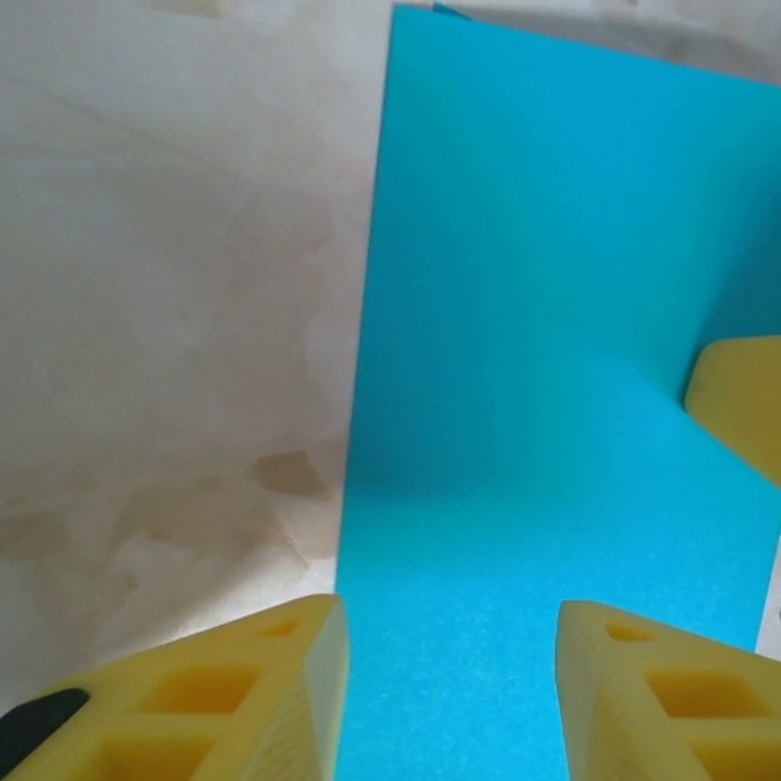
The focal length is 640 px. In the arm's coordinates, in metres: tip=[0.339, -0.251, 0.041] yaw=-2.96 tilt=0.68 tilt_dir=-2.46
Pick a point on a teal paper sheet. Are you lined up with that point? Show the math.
Teal paper sheet: pixel (594, 212)
Where the gripper would land, going straight down: (367, 568)
Offset right in the picture ~ 0.043 m
Offset up in the picture ~ 0.064 m
Picture right, in the arm's axes = (cos(yaw), sin(yaw)) = (cos(-2.96), sin(-2.96)) = (-0.984, -0.181)
Picture up, in the arm's axes = (-sin(yaw), cos(yaw)) = (0.181, -0.984)
Move = offset right * picture right + offset up * picture up = 0.043 * (-0.984, -0.181) + 0.064 * (0.181, -0.984) = (-0.031, -0.071) m
Goal = tip + move = (0.339, -0.251) + (-0.031, -0.071) = (0.308, -0.322) m
Length of the move = sqrt((-0.031)**2 + (-0.071)**2) = 0.077 m
Lined up (within 0.02 m)? 0.077 >= 0.02, so no
